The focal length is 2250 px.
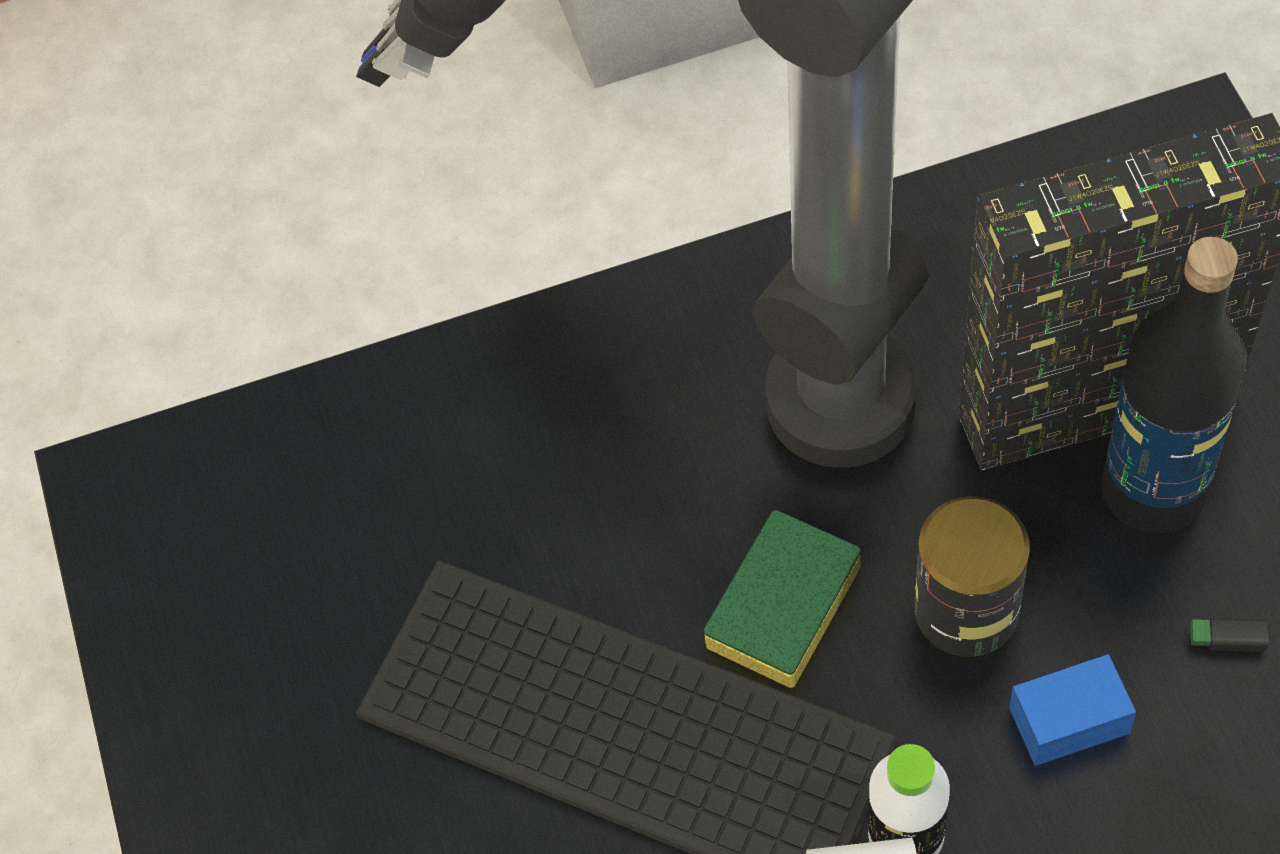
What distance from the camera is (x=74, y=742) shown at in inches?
100.04

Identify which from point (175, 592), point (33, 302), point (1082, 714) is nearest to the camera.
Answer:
point (1082, 714)

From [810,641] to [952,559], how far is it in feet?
0.420

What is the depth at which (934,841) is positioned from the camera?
1.486 meters

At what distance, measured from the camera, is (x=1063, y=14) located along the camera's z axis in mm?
2943

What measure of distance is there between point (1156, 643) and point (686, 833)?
35.8cm

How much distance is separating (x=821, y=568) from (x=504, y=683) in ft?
0.784

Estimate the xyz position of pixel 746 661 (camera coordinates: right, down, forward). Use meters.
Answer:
(0.075, 0.165, 1.589)

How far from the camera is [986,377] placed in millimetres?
1560

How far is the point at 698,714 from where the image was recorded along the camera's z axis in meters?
1.567

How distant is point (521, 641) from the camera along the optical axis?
1.605 metres

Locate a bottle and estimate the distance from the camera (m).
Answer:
[1176,399], 1.466 m

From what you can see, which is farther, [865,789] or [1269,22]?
[1269,22]

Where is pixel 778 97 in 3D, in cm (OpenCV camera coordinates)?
(17.9, -42.6, 291.2)

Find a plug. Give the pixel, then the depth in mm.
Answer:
(1230,634), 1565 mm

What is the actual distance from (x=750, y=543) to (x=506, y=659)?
199 mm

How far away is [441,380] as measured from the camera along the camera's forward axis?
1.738 m

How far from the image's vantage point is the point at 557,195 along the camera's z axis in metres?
2.863

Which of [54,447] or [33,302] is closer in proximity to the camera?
[54,447]
